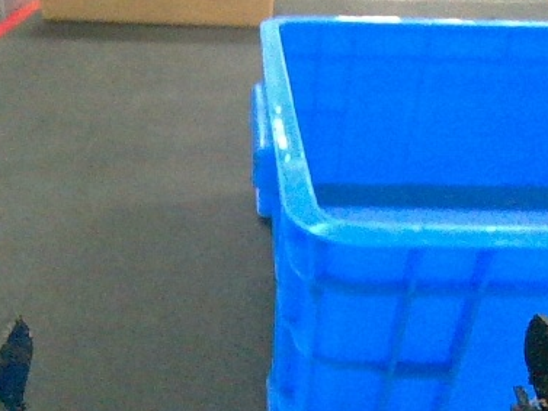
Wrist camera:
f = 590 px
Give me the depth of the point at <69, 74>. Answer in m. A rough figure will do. Around 0.89 m.
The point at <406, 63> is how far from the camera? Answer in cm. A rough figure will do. It's 53 cm away.
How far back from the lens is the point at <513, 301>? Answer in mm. I'd say 252 mm.
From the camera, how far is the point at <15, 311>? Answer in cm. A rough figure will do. It's about 42 cm away.
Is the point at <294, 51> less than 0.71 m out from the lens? yes
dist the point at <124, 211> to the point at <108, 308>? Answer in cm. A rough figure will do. The distance is about 14 cm.
